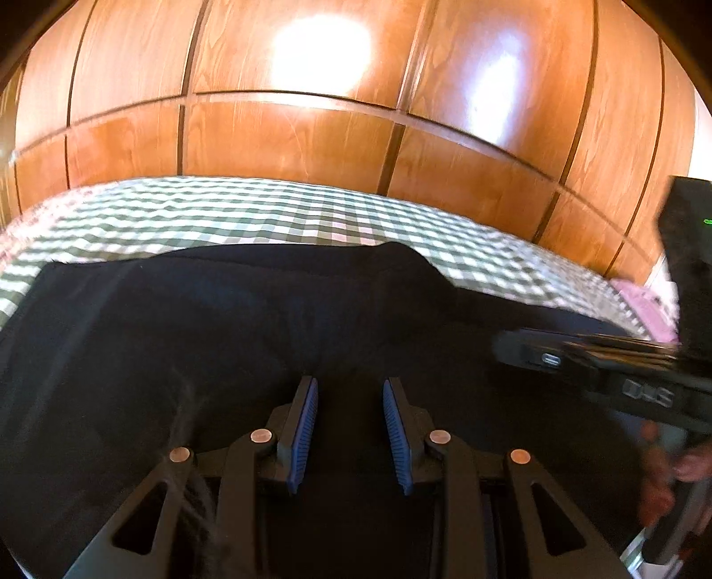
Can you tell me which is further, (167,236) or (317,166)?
(317,166)

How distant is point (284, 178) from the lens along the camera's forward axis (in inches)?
17.16

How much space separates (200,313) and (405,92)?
1.503ft

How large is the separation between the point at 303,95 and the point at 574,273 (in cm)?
61.2

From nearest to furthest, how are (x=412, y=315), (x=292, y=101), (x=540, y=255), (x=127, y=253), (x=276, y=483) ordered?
(x=276, y=483), (x=412, y=315), (x=127, y=253), (x=292, y=101), (x=540, y=255)

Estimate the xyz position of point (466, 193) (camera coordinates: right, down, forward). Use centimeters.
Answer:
(22.6, -22.4, 46.3)

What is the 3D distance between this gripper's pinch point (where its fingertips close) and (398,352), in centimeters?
3.1

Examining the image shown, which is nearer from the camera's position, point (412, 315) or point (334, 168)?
point (412, 315)

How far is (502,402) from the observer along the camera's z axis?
0.413 feet

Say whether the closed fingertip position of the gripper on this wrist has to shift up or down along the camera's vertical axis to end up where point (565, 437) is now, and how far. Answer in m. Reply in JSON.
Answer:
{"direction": "down", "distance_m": 0.041}

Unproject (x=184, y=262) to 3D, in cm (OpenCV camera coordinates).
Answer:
(-9.9, -2.8, 14.0)

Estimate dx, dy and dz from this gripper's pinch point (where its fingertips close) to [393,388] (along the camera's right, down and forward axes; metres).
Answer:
(0.018, -0.002, -0.022)

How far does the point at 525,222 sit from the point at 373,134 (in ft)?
1.252

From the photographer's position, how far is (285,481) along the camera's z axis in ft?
0.204

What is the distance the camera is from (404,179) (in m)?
0.448

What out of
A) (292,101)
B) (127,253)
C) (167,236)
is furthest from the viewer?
(292,101)

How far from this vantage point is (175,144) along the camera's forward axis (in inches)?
14.31

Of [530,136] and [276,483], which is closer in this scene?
[276,483]

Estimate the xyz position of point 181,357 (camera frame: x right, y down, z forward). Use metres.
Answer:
(-0.076, 0.022, 0.106)

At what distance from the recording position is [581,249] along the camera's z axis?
535 millimetres

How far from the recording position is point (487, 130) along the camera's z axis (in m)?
0.379

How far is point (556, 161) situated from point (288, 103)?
55.0cm

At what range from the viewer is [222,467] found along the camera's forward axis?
0.210 feet

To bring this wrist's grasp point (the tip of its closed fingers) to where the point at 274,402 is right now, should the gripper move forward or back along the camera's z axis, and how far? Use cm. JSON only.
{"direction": "back", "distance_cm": 2.1}

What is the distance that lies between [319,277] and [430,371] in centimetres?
8.2

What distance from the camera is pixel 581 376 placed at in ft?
0.292

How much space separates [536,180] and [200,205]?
2.020 ft
